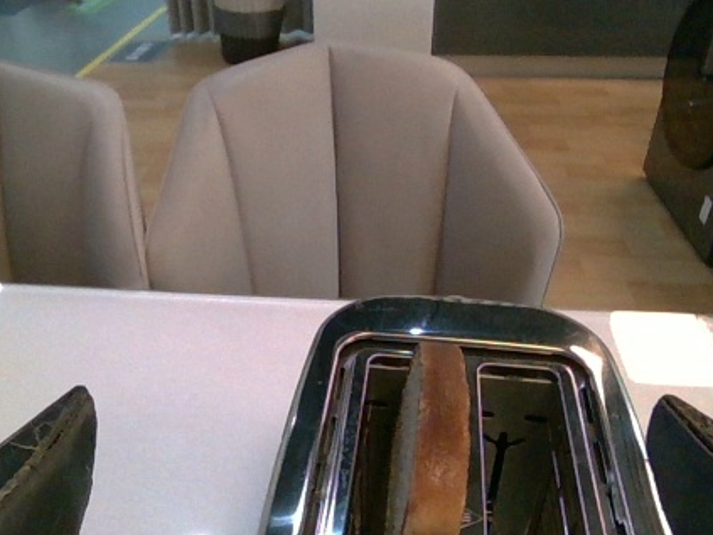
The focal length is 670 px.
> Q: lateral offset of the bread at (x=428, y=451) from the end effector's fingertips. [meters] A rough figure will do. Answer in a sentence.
Seen from the wrist camera, the bread at (x=428, y=451) is offset from the fingertips by 0.03 meters to the right.
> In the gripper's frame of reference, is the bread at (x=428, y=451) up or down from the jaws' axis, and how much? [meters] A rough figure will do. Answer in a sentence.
The gripper's vertical error to the bread at (x=428, y=451), expressed in its own frame, is 0.10 meters down.
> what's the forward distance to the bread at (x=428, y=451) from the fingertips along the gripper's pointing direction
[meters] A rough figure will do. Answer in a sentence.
The approach-axis offset between the TCP and the bread at (x=428, y=451) is 0.09 meters.
